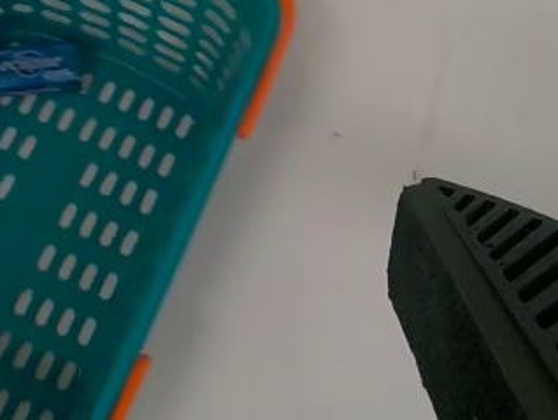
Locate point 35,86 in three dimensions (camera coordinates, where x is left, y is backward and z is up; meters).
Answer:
(0.199, -0.537, 0.100)

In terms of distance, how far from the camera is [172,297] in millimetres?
404

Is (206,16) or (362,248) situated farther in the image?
(206,16)

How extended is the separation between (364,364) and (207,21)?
0.823ft

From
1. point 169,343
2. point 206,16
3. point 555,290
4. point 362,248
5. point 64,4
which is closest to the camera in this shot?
point 555,290

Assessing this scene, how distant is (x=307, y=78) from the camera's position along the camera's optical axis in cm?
45.5

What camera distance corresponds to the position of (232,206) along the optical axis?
16.70 inches

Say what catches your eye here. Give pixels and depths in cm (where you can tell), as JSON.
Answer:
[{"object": "blue box", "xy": [32, 65], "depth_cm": 53.6}, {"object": "basket", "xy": [155, 231]}]

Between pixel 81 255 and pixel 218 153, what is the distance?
21.5 cm

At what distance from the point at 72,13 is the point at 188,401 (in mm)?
322

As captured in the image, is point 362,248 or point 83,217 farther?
point 83,217

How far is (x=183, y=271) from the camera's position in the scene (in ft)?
1.343

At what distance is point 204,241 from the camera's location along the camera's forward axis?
1.365 ft

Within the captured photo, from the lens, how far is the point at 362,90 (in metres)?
0.461

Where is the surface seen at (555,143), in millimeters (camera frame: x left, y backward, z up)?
(-183, -481, 46)

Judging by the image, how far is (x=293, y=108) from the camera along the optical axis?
448 millimetres

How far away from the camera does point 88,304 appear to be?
520mm

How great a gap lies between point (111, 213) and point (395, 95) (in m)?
0.238
